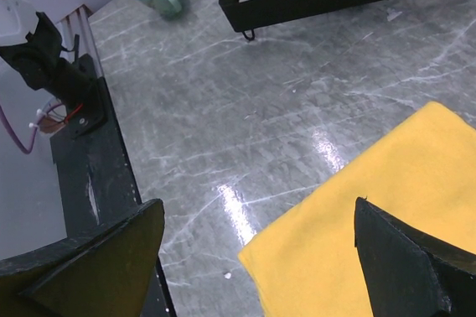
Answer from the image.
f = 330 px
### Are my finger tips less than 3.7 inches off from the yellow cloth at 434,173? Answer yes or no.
No

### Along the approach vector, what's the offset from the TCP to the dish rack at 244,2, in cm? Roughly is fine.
37 centimetres

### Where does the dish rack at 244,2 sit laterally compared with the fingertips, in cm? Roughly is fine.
Left: 3 centimetres

